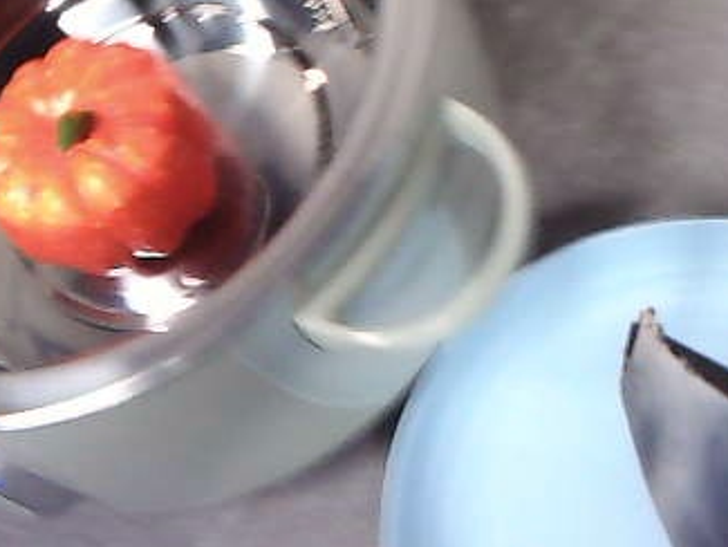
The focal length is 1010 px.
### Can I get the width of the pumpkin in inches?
2.9 in.

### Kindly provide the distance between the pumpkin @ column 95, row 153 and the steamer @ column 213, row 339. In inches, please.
3.9 in.

